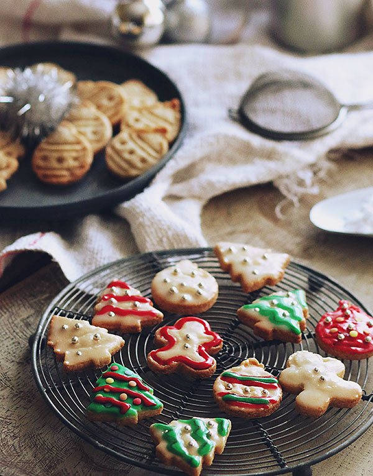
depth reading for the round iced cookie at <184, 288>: 646 mm.
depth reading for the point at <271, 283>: 664 mm.
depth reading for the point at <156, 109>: 825 mm.
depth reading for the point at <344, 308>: 634 mm.
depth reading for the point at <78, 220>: 764 mm.
